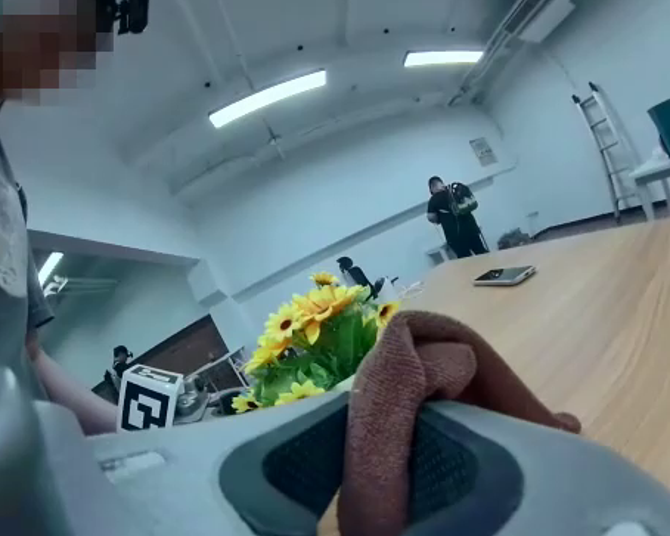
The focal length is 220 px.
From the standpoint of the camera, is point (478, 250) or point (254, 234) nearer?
point (478, 250)

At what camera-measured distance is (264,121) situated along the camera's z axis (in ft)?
8.483

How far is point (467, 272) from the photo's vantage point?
0.681 meters

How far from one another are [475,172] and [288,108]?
3067 millimetres

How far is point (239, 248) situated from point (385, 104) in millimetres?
2995

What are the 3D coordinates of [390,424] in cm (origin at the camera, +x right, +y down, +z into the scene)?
(1.9, 6.0, 7.2)

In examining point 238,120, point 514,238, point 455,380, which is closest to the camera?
point 455,380

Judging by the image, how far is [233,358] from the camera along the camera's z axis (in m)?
2.928

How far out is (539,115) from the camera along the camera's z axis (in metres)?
2.221

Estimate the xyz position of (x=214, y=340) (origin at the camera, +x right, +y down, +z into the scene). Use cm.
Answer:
(-180.3, 103.4, 310.5)

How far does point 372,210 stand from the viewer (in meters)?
3.157

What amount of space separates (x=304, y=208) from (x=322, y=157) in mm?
840

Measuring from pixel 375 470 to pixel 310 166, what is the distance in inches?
138.82

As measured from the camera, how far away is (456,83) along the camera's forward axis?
2841mm

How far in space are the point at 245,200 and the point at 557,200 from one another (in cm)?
498.6

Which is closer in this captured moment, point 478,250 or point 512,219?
point 478,250

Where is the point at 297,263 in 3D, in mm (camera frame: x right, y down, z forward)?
(-536, -64, 3200)

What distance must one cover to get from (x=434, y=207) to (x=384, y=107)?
1.770 m

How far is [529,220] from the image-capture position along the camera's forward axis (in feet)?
10.180

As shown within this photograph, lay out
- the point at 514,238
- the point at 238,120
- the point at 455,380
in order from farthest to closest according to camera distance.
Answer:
the point at 514,238 > the point at 238,120 > the point at 455,380

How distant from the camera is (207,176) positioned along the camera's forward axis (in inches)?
113.64

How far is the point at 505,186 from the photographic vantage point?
3147 mm

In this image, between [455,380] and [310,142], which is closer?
[455,380]
